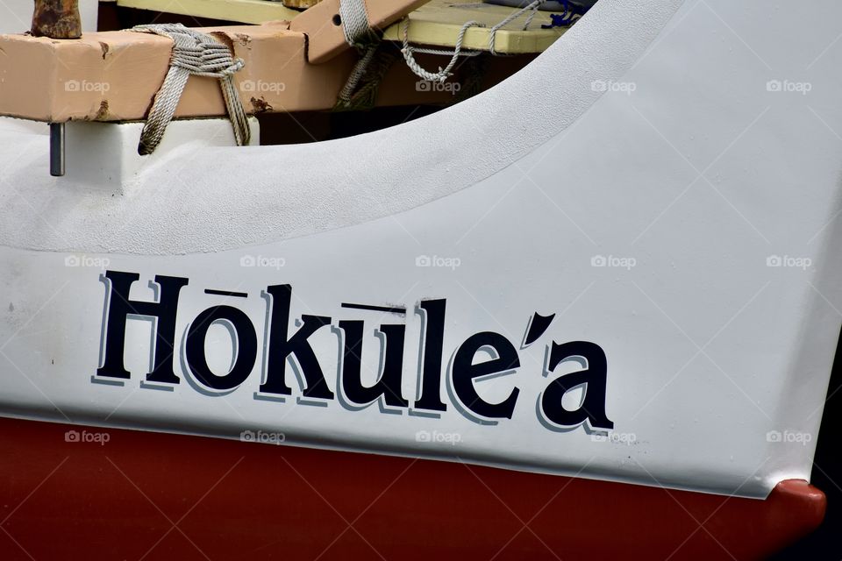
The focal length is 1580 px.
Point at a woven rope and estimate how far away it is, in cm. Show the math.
Position in the image: (181, 69)
Edges: (153, 151), (198, 31)
Size in pixels = √((198 - 153)² + (151 - 31)²) = 128 px
True size ≈ 24.0 cm
Depth = focal length · true size / size in pixels = 1580 · 24.0 / 128 = 296.2 cm
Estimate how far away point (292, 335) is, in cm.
278.1
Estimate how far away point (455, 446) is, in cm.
276.3
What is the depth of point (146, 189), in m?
2.903
